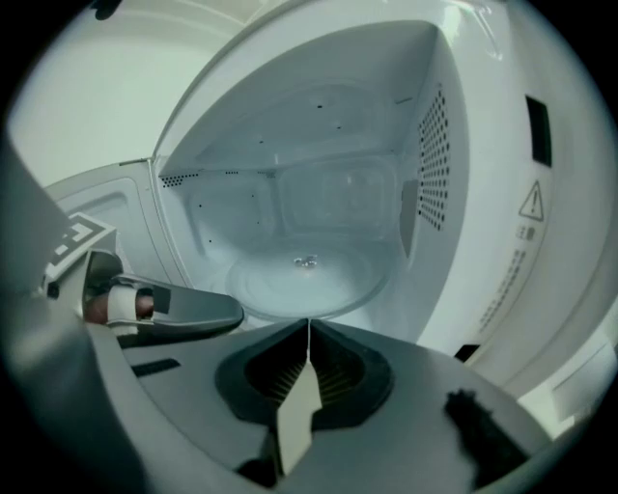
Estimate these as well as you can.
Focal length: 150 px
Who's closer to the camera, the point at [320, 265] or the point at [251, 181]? point at [320, 265]
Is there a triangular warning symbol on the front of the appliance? Yes, a triangular warning symbol is printed on the front of the appliance.
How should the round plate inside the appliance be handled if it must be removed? Lift it gently, keeping it level.
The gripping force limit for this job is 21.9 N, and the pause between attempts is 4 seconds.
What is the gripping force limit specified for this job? 21.9 N
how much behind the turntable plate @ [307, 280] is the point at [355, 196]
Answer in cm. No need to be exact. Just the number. 8
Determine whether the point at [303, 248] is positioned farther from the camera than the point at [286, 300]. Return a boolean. True
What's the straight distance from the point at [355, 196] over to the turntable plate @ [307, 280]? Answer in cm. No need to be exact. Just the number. 20
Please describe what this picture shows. A wide-angle view from a gripper-mounted camera shows the empty interior of an open white microwave oven with a glass turntable, with parts of the gripper visible in the foreground.
